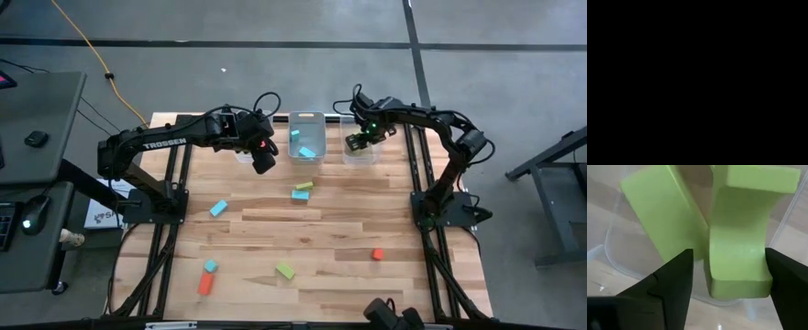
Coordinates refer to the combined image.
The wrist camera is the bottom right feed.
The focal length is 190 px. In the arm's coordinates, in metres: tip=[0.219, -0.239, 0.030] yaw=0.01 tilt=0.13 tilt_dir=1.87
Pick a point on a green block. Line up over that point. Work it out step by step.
Green block: pixel (740, 235)
Going straight down, the gripper lands at: (731, 255)
Error right in the picture ≈ 0.003 m
Error up in the picture ≈ 0.015 m
Picture right, in the arm's axes = (cos(yaw), sin(yaw)) = (cos(0.01), sin(0.01)) = (1.000, 0.010)
Picture up, in the arm's axes = (-sin(yaw), cos(yaw)) = (-0.010, 1.000)
Move = error right * picture right + error up * picture up = 0.003 * (1.000, 0.010) + 0.015 * (-0.010, 1.000) = (0.003, 0.015) m
Target = tip + move = (0.219, -0.239) + (0.003, 0.015) = (0.222, -0.224) m
Length of the move = sqrt(0.003^2 + 0.015^2) = 0.015 m
Lined up before moving (within 0.02 m)? 0.015 < 0.02, so yes
